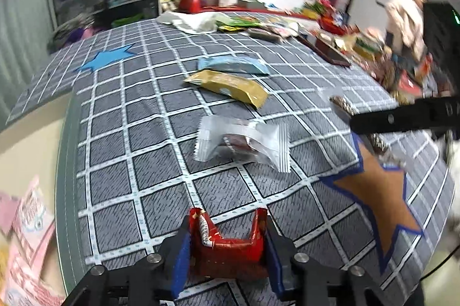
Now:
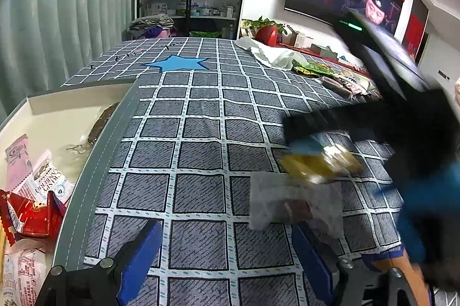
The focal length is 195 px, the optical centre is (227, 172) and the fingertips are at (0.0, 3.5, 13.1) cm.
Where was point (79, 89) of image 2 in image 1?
[23, 118]
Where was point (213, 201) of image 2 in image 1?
[169, 168]
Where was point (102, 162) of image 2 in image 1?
[68, 173]
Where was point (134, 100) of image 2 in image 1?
[77, 107]
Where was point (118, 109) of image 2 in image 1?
[66, 121]
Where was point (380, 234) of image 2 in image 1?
[334, 155]
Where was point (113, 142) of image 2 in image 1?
[71, 151]
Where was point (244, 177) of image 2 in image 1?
[190, 139]
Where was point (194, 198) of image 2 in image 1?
[152, 172]
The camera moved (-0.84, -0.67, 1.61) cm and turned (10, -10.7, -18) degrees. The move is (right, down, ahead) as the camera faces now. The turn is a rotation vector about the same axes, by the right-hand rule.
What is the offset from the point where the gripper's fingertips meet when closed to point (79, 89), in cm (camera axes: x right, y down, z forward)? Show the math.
Match in image 1: (23, 118)
Lens distortion: too large to triangulate
Estimated depth ≈ 17.4 cm
Right of the camera ≈ -18.3 cm
Down from the camera ≈ -10.3 cm
From the fingertips = (right, down, depth) − fingertips = (-18.3, -10.3, 17.4) − (0.0, 3.5, 13.1) = (-18.3, -13.8, 4.3) cm
Would closing now pinch that exact spot? no
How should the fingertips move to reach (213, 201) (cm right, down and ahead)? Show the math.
Match in image 1: (169, 168)
Lens distortion: too large to triangulate
Estimated depth ≈ 13.4 cm
Right of the camera = (x − centre x) × depth / focal length = (213 − 227) × 13.4 / 195 = -1.0 cm
Down from the camera = (y − centre y) × depth / focal length = (201 − 172) × 13.4 / 195 = 2.0 cm
From the fingertips = (right, down, depth) − fingertips = (-1.0, 2.0, 13.4) − (0.0, 3.5, 13.1) = (-1.0, -1.5, 0.3) cm
Would closing now pinch that exact spot? maybe
